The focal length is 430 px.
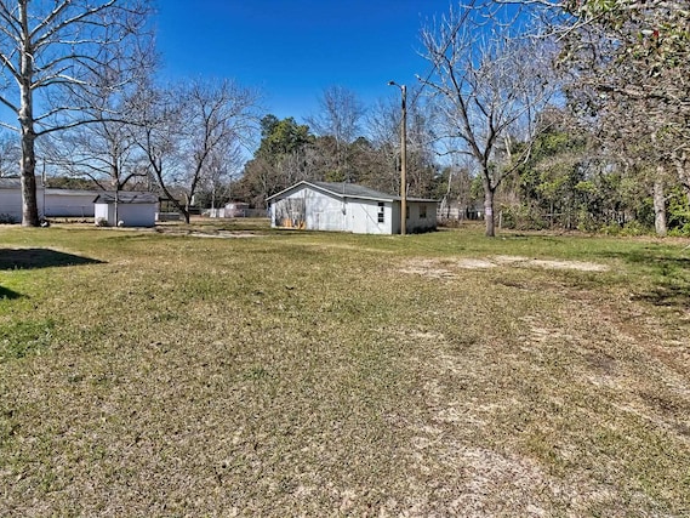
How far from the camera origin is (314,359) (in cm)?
411

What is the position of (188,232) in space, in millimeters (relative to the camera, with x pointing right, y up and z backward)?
(-7621, 1304, -21411)

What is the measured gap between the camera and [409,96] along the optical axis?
99.6 ft

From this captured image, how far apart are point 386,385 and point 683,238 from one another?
20.8m

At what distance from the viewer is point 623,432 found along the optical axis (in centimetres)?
281

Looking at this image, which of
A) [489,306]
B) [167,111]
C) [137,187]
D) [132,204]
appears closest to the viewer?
[489,306]

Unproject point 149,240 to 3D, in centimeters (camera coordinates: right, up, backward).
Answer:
(-699, 65, -1578)

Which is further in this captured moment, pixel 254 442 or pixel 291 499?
pixel 254 442

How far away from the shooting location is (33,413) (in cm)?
299

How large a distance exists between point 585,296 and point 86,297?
757 centimetres

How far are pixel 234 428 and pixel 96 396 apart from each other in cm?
120

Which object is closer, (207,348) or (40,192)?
(207,348)

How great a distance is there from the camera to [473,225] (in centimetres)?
3070

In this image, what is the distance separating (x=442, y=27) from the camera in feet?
55.9

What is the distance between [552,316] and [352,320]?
2758mm

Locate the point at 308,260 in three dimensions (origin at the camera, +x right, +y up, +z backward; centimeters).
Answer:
(-90, -3, -1089)

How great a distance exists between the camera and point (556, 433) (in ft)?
9.17

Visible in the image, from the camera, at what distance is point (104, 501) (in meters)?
2.15

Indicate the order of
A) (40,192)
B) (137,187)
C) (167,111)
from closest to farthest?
(167,111), (40,192), (137,187)

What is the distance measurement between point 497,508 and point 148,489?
5.77 feet

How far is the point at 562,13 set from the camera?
4.48m

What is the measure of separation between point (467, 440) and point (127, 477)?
1967 millimetres

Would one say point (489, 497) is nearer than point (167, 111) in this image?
Yes
